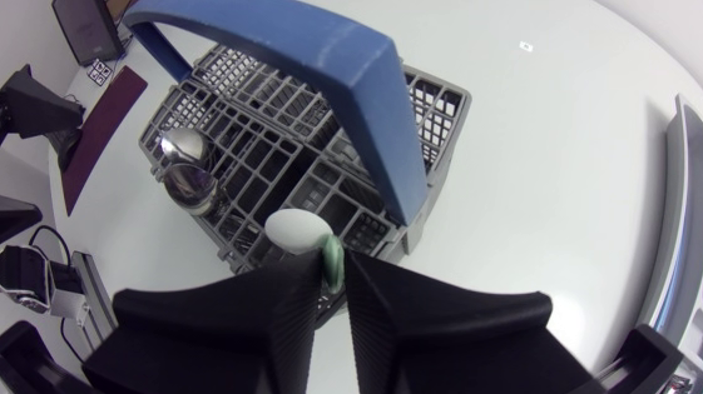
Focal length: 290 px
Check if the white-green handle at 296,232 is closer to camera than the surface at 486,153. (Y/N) Y.
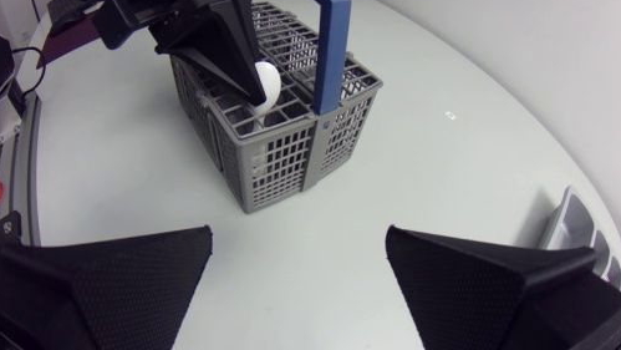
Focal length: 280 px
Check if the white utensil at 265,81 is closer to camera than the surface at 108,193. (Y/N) Y.
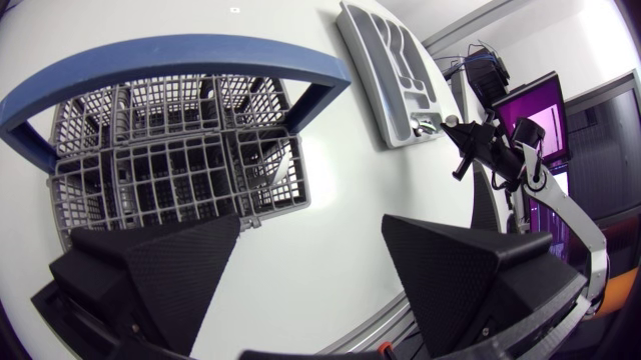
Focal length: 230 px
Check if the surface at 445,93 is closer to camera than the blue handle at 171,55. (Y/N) N.
